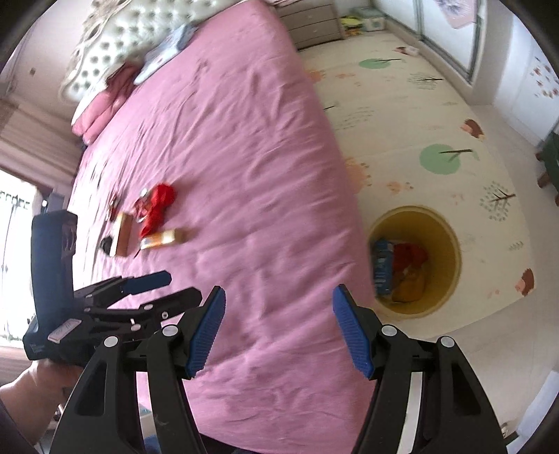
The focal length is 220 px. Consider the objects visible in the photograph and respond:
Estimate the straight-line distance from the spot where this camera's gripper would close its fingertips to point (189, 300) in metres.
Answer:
0.078

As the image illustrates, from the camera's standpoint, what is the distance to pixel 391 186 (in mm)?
745

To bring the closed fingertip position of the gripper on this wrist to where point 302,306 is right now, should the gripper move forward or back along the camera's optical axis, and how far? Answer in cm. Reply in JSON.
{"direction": "forward", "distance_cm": 14.3}

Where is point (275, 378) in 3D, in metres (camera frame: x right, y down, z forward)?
(-0.004, 0.200, 0.252)

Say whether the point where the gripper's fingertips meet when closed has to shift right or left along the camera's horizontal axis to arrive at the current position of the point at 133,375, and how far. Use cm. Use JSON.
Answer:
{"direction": "left", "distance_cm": 6.2}

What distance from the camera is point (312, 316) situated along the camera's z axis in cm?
26.3

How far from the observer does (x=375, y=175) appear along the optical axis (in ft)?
2.553

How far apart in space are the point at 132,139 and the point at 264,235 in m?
0.769

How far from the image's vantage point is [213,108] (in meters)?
0.456

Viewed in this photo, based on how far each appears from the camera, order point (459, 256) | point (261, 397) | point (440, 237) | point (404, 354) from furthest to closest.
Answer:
point (440, 237)
point (459, 256)
point (261, 397)
point (404, 354)

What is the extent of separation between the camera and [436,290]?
47.3 centimetres

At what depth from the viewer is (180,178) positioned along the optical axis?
436 mm

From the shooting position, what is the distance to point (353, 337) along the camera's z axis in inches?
3.36

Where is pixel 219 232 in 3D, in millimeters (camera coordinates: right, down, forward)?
(-99, -4, 353)

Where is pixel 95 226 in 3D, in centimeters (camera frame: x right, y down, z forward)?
(-73.6, -3.2, 63.2)

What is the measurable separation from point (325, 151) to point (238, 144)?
171 millimetres

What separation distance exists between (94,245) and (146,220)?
0.473 m

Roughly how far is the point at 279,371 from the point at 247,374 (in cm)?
5.3

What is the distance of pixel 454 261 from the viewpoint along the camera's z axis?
0.402 meters

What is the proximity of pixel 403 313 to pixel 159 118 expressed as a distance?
957 millimetres

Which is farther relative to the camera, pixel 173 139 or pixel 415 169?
pixel 415 169

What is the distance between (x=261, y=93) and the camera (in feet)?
1.337

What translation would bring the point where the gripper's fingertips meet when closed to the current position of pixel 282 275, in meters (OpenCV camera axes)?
(0.004, 0.020, 0.165)

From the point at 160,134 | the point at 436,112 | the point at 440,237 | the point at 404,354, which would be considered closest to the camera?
the point at 404,354

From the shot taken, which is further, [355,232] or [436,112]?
[436,112]

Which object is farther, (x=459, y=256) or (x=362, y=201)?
(x=362, y=201)

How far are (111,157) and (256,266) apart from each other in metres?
0.963
